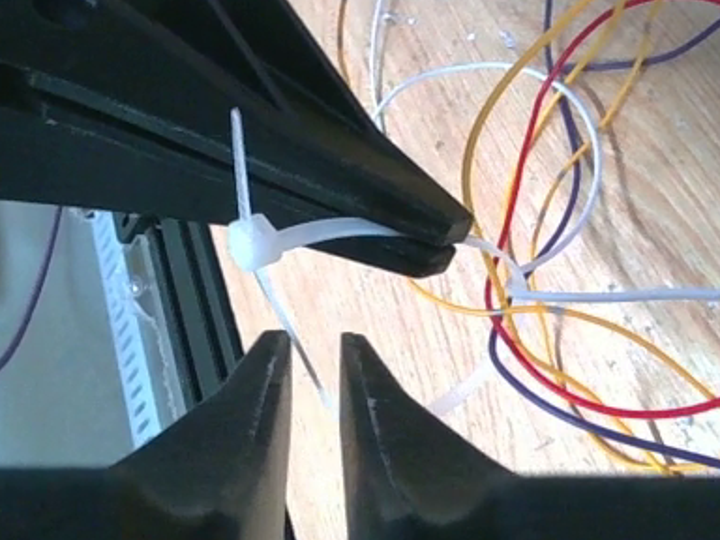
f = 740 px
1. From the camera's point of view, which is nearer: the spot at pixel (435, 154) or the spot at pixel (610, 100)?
Depth-wise, of the spot at pixel (435, 154) and the spot at pixel (610, 100), the nearer is the spot at pixel (610, 100).
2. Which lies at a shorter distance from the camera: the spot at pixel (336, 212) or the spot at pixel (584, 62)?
Between the spot at pixel (336, 212) and the spot at pixel (584, 62), the one closer to the camera is the spot at pixel (336, 212).
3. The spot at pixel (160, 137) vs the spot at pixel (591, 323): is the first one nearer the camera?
yep
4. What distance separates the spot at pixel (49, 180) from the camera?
In camera coordinates, the spot at pixel (49, 180) has a depth of 4.8 inches.
